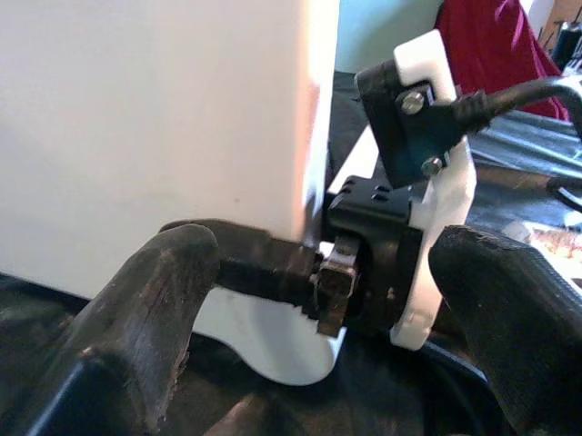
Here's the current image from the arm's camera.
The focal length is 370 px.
> 100 mm — is the spot at pixel (472, 254) closer than that to the camera? Return a boolean.
true
> How far is the spot at pixel (529, 371) from where the picture was taken? A rough figure will do. Tell me briefly.
Somewhere near 65 mm.
> Let me know the depth of the spot at pixel (140, 379). A rough figure will do. Tell me briefly.
62 mm or so.
> How distant is the spot at pixel (472, 254) from the spot at pixel (260, 222)? A rough figure will do. Tell me briefly.
It comes to 73 mm.
> The spot at pixel (489, 324) and the spot at pixel (442, 123): which of them is farther from the lens? Tell me briefly.
I think the spot at pixel (442, 123).
